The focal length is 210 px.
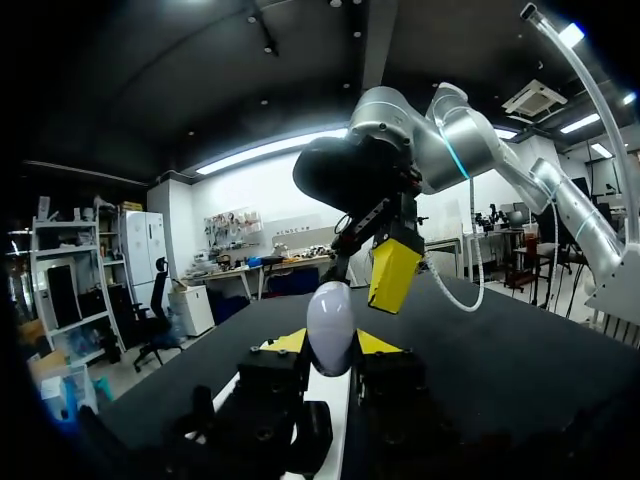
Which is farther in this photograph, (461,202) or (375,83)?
(461,202)

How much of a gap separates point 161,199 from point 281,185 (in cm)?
227.1

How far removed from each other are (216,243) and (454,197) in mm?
4027

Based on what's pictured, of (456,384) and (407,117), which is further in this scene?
(407,117)

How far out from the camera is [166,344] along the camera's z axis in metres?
1.67

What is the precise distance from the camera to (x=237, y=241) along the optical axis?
3.21 metres

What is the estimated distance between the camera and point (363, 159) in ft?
0.59

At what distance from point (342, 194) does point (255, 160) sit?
11.862 feet

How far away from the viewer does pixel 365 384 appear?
2.76 inches

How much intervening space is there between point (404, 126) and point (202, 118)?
3747 millimetres

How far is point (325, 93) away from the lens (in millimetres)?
2599

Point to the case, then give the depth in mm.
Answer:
(330, 322), 104 mm

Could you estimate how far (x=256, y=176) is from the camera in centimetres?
322.4

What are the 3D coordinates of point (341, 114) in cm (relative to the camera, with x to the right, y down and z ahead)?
(9.8, -205.7, 268.3)

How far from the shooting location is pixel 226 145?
2804 mm

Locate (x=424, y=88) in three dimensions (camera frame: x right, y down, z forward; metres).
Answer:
(1.465, -2.672, 2.447)

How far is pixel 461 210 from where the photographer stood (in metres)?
2.88

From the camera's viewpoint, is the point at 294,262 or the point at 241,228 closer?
the point at 294,262
